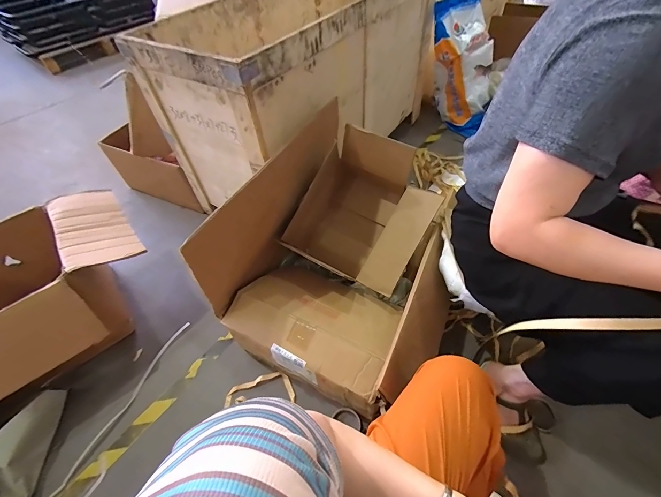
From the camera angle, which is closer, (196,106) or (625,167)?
(625,167)

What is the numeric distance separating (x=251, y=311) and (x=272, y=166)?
15.35 inches

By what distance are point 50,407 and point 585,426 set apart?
4.578ft

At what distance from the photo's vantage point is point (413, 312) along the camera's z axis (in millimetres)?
739

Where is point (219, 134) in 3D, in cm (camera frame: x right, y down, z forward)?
(-34.3, -35.3, 97.2)

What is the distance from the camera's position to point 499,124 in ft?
1.704

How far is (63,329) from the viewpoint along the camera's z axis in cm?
81.4

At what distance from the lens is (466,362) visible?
22.17 inches

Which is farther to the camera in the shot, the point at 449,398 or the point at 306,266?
the point at 306,266

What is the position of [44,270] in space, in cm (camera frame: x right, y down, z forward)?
(-109.6, 8.3, 120.5)

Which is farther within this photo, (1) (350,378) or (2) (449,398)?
(1) (350,378)

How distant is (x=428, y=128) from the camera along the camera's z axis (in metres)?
1.883

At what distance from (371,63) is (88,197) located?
1.118 m

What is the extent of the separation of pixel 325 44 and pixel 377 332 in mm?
822

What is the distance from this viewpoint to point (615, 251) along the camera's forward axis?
369mm

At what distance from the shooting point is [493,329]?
0.962 meters

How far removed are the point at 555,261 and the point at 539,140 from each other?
15.4cm

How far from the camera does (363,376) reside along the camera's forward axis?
2.359 feet

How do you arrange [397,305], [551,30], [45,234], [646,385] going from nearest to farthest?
[551,30]
[646,385]
[397,305]
[45,234]

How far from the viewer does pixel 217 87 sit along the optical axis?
813mm

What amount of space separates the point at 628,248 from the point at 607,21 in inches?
9.75

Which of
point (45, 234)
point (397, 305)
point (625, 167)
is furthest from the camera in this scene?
point (45, 234)

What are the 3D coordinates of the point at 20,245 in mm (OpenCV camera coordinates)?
(-1083, -10, 1098)
